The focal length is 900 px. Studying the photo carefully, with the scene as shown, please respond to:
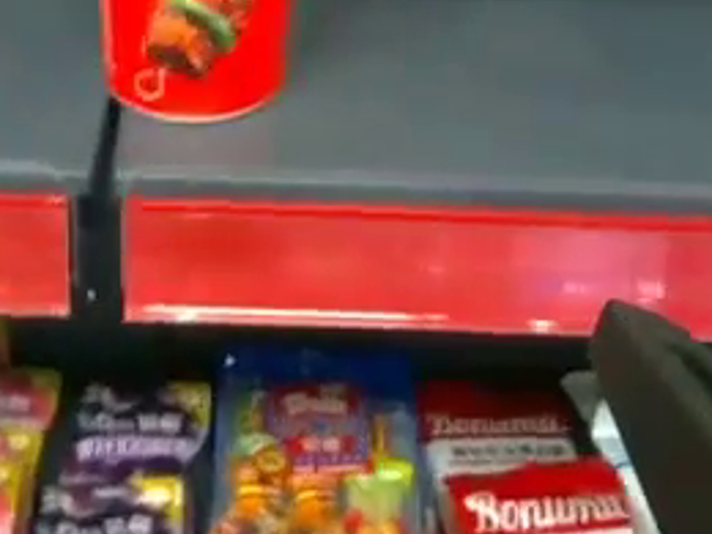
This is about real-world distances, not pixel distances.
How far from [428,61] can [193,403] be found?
42.1 centimetres

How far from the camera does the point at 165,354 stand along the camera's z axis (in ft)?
2.401

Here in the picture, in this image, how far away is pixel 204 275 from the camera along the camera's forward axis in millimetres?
288

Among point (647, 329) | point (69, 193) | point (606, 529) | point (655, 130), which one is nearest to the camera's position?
point (647, 329)

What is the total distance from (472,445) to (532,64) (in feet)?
1.349

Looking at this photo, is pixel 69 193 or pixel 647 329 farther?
pixel 69 193

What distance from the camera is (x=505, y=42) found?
0.383 metres

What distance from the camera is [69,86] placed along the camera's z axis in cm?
32.4

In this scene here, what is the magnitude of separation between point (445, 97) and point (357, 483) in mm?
391

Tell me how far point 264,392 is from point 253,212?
1.432 feet

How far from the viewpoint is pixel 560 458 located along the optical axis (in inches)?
27.78

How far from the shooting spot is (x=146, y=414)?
0.692 metres

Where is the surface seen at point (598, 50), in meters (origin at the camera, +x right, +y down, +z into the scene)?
(0.091, -0.083, 0.385)

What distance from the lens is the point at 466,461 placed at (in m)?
0.703

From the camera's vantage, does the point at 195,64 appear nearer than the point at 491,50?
Yes

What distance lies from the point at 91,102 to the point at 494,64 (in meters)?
0.154

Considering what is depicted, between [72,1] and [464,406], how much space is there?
19.30 inches

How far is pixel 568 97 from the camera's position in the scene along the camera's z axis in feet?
1.156

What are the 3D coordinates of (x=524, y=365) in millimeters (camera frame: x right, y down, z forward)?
(138, 86, 794)

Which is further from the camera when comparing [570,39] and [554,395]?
[554,395]

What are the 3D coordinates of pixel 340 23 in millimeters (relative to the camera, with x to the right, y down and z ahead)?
(-8, -97, 380)

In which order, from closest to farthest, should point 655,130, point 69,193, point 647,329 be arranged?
point 647,329
point 69,193
point 655,130

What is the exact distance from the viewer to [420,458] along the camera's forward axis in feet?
2.308
